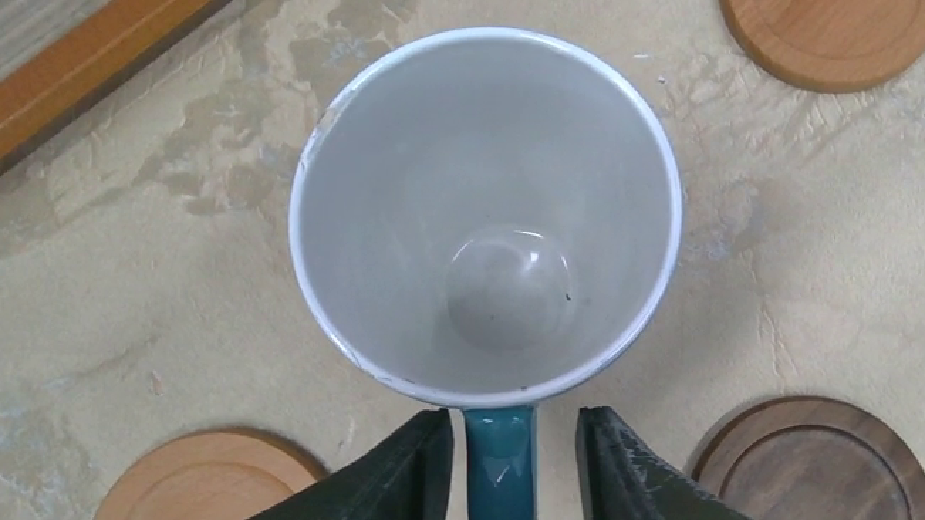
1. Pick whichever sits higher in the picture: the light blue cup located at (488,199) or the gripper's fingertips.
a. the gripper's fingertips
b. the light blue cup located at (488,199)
b
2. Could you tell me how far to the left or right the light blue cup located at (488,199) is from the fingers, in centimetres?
1.1 centimetres left.
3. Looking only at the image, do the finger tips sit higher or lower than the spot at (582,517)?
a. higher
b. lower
a
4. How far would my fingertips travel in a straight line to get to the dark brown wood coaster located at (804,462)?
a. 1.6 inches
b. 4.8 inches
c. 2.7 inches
b
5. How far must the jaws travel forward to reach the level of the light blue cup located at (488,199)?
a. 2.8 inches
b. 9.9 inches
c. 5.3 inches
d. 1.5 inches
a
